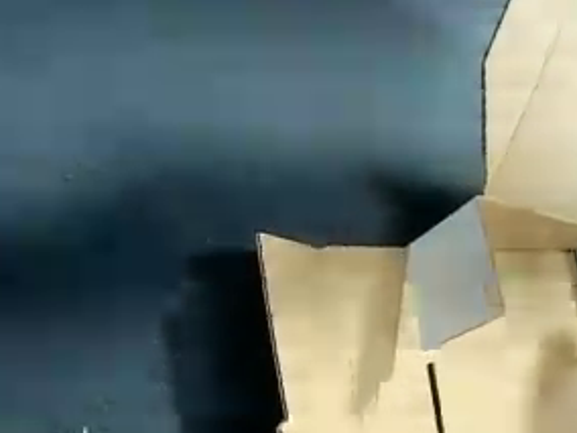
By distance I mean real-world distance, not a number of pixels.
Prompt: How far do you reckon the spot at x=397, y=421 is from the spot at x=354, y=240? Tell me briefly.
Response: Around 0.065 metres, point to point.

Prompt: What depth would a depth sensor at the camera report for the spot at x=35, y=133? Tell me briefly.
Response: Depth: 0.106 metres.

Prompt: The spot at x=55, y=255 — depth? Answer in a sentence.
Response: The depth is 0.100 metres.

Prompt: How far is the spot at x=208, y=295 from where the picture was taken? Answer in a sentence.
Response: I'd estimate 0.118 metres.

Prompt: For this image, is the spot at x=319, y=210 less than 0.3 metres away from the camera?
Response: Yep

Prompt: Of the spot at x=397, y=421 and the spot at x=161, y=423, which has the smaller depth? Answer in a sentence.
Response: I'd say the spot at x=161, y=423.

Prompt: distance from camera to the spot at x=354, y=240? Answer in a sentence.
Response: That's 0.152 metres.

